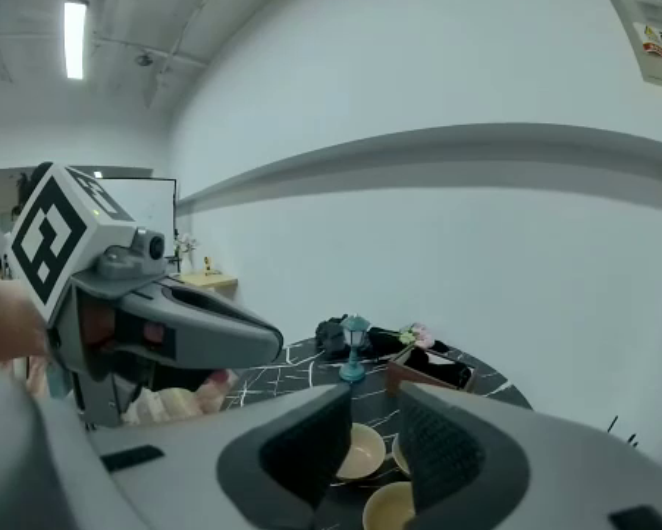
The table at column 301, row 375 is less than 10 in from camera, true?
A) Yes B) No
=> B)
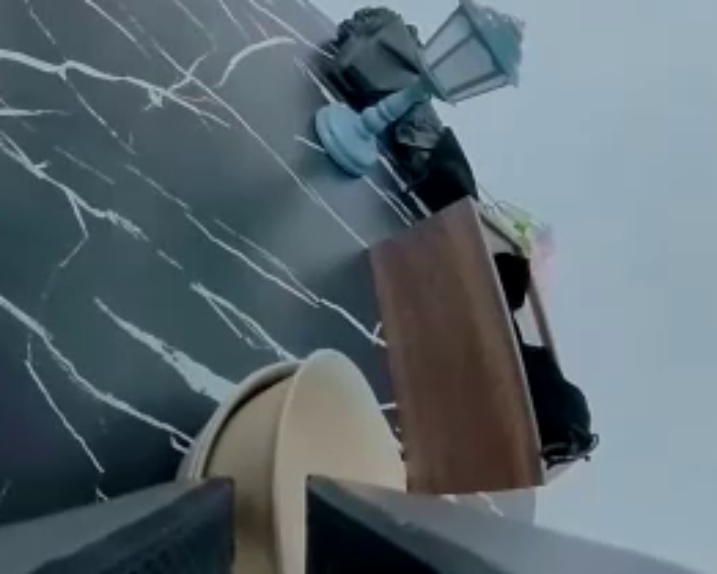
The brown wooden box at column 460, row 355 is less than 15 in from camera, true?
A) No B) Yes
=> B)
